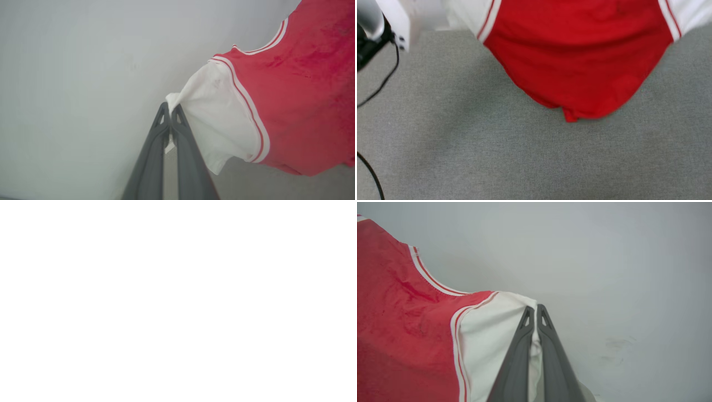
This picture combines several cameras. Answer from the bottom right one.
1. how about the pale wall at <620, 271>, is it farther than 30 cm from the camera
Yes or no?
yes
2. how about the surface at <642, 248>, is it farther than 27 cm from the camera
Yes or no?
yes
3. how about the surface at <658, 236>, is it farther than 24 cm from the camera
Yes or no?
yes
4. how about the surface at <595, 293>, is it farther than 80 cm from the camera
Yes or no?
no
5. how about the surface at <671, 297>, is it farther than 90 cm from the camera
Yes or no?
no
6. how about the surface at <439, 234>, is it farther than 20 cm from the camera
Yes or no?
yes
